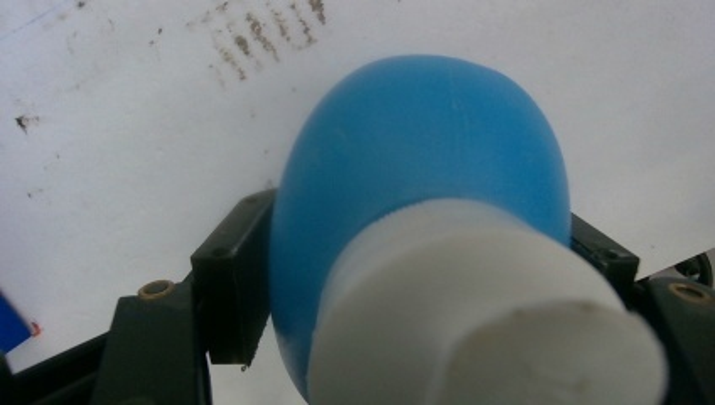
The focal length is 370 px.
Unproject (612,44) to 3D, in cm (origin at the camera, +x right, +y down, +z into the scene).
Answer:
(14.3, -8.9, 20.4)

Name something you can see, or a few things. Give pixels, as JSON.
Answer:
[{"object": "blue bottle", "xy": [422, 178]}]

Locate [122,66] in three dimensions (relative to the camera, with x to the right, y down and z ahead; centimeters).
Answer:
(-13.0, -7.5, 20.1)

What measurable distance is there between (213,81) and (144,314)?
0.524 feet

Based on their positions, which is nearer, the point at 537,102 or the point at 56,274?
the point at 537,102

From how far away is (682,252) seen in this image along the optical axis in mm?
237

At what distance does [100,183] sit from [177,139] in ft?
0.183

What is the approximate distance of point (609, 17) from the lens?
0.200 meters

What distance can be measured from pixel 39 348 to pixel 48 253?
0.071 m

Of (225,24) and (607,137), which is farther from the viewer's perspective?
(607,137)

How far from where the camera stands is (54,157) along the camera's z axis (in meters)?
0.213

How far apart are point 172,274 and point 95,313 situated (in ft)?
0.200

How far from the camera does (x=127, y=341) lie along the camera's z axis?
7.1cm

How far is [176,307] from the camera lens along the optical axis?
81 millimetres

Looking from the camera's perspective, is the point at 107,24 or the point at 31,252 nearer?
the point at 107,24

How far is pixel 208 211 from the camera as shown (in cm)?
22.3

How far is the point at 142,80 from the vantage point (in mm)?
203

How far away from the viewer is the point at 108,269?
0.231 m
